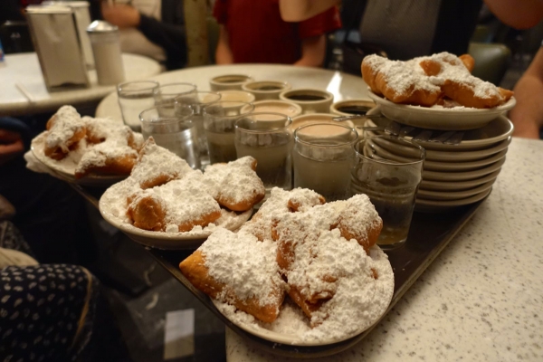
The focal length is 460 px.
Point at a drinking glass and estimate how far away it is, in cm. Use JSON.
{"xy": [389, 183], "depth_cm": 44.3}
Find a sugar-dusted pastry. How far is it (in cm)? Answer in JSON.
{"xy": [432, 80], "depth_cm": 46.7}
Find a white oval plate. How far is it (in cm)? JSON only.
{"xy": [301, 318], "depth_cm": 35.5}
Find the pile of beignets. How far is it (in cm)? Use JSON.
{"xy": [295, 258], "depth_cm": 36.9}
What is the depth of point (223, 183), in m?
0.461
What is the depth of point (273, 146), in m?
0.513
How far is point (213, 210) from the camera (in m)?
0.433
